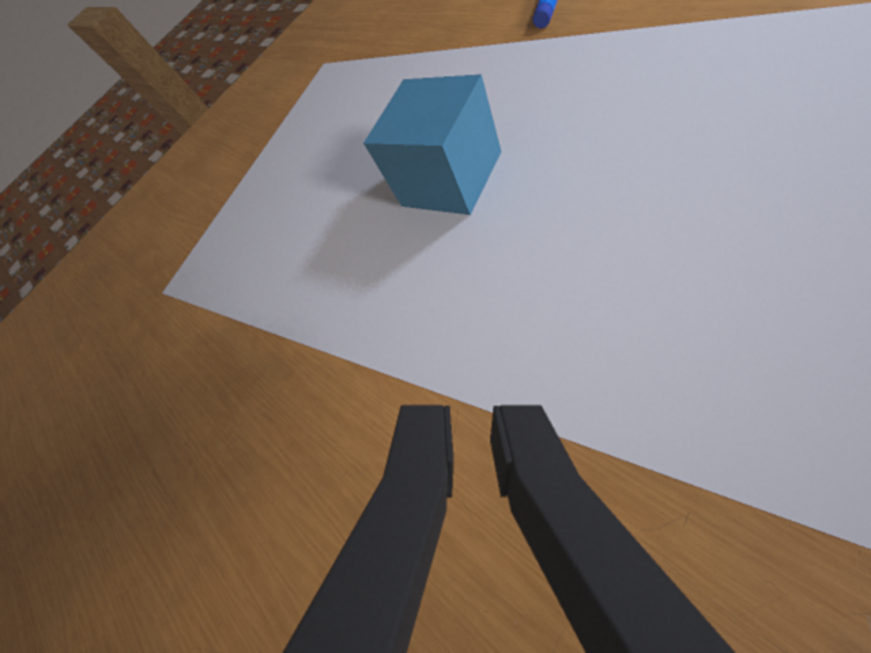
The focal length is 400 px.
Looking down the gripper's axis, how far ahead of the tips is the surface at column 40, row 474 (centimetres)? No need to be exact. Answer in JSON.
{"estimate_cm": 15}
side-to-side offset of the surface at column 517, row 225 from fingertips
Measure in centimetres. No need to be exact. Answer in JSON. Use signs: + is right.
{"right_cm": 5}
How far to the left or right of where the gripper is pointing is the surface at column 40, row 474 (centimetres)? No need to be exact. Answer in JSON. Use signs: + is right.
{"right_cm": -31}
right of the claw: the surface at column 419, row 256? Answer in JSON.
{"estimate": false}
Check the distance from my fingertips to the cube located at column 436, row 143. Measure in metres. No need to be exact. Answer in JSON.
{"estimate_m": 0.18}
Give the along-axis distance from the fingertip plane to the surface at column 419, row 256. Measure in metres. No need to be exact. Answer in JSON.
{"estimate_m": 0.19}
